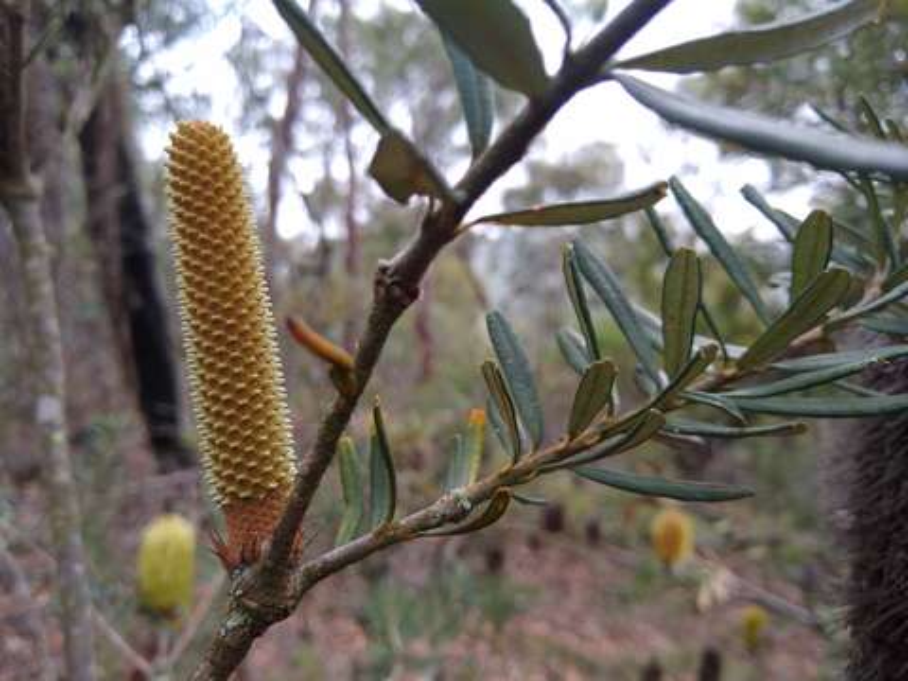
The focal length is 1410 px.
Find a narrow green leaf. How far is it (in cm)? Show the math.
Position in the image: (579, 210)
Edges: (470, 224), (664, 195)
Apparent span = √((664 − 470)² + (224 − 195)²) = 196 px
Physical span ≈ 4.3 cm
Distance from the camera = focal length × physical span ÷ apparent span = 1410 × 4.3 ÷ 196 = 30.9 cm
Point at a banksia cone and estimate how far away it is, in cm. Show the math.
Position in the image: (227, 341)
Edges: (197, 122), (258, 553)
Apparent span = √((258 − 197)² + (553 − 122)²) = 435 px
Physical span ≈ 10.4 cm
Distance from the camera = focal length × physical span ÷ apparent span = 1410 × 10.4 ÷ 435 = 33.7 cm
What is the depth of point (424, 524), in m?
0.34
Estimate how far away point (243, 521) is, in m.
0.34
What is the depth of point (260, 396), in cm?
33.9
